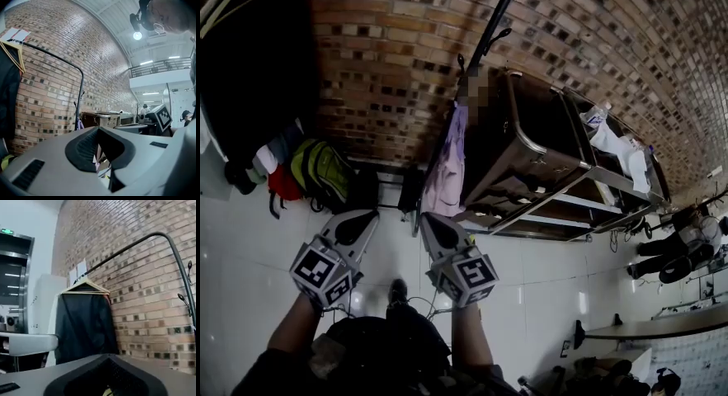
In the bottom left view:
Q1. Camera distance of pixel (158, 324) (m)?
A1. 0.653 metres

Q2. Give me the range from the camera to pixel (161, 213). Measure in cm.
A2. 64.8 centimetres

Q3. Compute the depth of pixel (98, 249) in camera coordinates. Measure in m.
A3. 1.204 metres

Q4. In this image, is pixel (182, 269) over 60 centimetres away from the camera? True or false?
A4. False

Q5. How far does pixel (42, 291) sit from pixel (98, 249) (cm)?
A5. 102.5 centimetres

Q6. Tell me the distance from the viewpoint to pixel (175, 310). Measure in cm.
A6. 56.9 centimetres

